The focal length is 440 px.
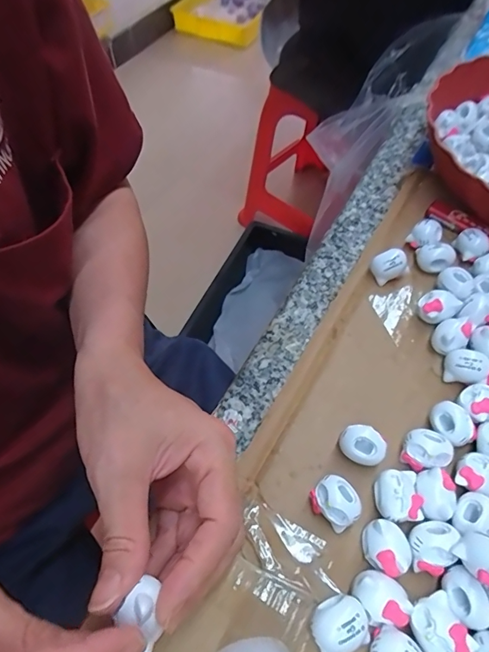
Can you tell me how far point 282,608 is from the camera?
0.214m

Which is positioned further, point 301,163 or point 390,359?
point 301,163

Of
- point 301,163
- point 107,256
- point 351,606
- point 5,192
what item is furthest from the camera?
point 301,163

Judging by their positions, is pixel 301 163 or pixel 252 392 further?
pixel 301 163

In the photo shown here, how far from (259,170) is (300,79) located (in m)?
0.346

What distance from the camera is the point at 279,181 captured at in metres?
1.484

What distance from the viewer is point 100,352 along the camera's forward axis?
0.233 metres

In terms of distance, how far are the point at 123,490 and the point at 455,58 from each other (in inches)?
22.25

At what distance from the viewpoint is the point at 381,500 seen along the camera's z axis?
230 mm

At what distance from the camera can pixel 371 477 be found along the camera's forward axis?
25.1cm

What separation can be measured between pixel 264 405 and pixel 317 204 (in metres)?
1.360

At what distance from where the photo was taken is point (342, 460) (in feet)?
0.836

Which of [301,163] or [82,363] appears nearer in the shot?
[82,363]

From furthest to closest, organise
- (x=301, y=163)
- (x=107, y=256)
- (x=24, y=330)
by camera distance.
(x=301, y=163)
(x=107, y=256)
(x=24, y=330)

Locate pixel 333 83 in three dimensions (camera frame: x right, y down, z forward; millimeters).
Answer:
(155, -424, 761)

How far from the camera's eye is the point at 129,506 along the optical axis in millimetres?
186

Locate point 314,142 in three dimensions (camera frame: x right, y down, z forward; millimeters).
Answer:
(104, -272, 647)

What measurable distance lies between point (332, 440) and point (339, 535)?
2.03 inches

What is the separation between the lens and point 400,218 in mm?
365

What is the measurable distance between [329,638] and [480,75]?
45.6 centimetres

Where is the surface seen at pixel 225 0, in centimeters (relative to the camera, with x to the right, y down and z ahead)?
(-8.8, -151.9, 203.5)

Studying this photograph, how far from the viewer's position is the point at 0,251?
0.752 ft

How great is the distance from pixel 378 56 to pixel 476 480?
0.652 meters
